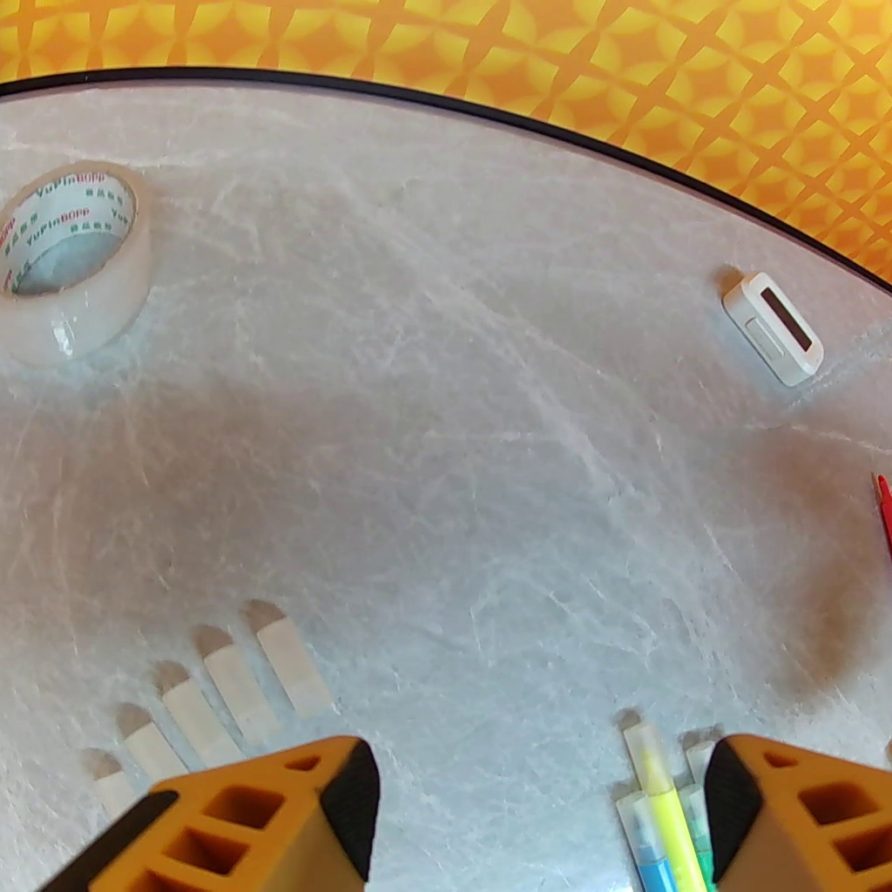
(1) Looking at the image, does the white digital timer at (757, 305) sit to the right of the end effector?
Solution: Yep.
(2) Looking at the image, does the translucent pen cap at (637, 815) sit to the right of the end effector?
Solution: Yep.
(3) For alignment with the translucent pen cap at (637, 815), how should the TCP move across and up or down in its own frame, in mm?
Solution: Right 58 millimeters; down 164 millimeters.
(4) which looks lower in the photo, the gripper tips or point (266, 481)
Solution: The gripper tips.
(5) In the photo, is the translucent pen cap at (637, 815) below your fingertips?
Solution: Yep.
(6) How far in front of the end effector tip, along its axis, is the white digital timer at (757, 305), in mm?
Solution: Approx. 339 millimeters.
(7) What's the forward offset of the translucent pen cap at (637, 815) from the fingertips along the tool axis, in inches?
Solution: Approx. 2.7 inches.
